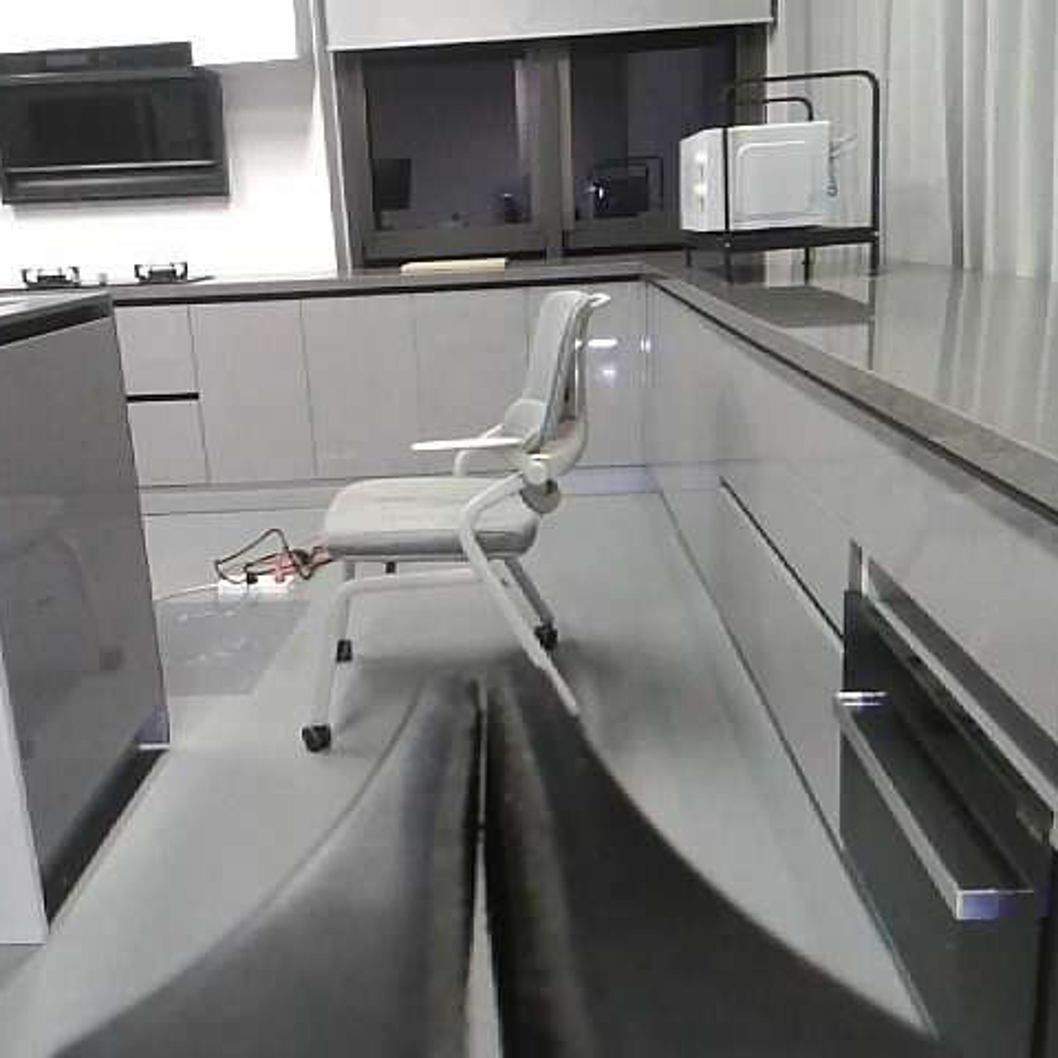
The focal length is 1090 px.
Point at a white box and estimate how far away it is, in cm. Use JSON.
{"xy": [776, 159], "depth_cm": 261.9}
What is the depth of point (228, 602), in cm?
303.8
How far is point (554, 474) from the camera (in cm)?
209.8
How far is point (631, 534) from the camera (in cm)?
344.7
